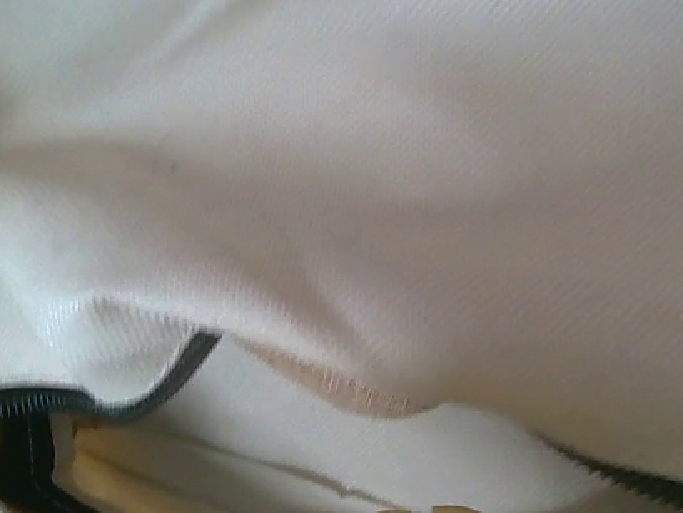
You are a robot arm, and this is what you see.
> i need the depth for the point at (495, 386)
Measure in inches.
Its depth is about 3.9 inches.
> Camera distance of the point at (568, 361)? Measure in inches.
3.7 inches from the camera.
> which of the point at (673, 20) and the point at (321, 177) does the camera see from farther away
Farther: the point at (321, 177)
> Is the point at (485, 97) farther from the camera than the point at (14, 430), or is it the other way around?
The point at (14, 430) is more distant.
> Report the depth value at the point at (663, 363). Measure in inches.
Maybe 3.4 inches.
